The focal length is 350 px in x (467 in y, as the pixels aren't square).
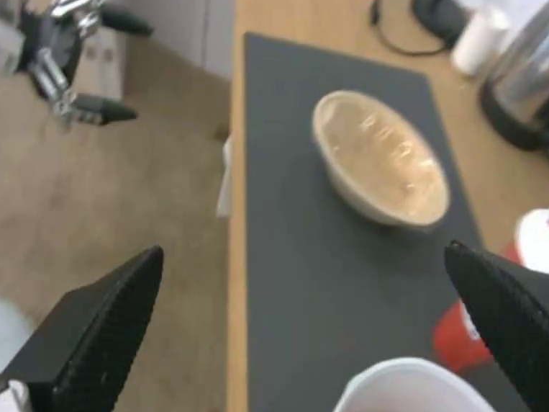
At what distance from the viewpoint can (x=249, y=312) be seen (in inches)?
16.70

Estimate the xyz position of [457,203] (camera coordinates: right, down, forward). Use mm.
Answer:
(318, -3, 601)

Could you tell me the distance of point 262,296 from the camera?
1.435 feet

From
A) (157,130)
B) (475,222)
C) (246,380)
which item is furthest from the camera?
(157,130)

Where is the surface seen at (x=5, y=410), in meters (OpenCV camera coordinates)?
(-0.049, 0.028, 0.063)

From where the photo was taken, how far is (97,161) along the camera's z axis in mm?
1396

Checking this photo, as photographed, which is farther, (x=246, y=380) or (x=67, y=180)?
(x=67, y=180)

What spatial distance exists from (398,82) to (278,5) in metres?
0.276

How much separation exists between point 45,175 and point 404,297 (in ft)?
4.429

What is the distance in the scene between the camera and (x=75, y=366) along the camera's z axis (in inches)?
2.94

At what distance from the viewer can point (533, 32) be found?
653mm

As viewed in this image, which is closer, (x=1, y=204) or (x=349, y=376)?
(x=349, y=376)

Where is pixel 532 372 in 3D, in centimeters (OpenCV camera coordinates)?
(6.6, 3.2, 8.7)

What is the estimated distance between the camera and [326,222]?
0.512m

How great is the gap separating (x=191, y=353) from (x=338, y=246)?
841 millimetres

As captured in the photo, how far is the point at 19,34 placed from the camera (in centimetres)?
35.2

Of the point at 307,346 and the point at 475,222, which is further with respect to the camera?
the point at 475,222

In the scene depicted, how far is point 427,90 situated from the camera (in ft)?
2.390

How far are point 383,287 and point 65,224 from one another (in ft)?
3.903

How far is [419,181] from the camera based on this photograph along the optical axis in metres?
0.529

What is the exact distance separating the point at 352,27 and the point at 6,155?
1.311m

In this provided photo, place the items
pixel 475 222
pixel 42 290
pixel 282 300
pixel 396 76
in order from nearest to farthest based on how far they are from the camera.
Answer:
pixel 282 300, pixel 475 222, pixel 396 76, pixel 42 290

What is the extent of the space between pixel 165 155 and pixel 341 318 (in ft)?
3.985
